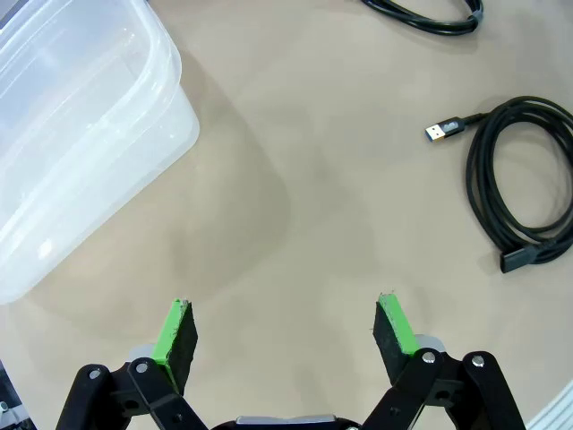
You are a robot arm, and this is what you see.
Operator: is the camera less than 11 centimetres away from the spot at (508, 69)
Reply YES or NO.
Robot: NO
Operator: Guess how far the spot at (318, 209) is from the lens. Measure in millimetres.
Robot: 245
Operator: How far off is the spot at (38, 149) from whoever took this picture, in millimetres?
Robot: 274
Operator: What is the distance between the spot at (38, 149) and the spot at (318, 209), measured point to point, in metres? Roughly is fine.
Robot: 0.30
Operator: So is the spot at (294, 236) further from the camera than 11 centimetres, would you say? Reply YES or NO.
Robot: YES
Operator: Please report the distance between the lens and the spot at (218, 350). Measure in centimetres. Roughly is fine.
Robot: 24
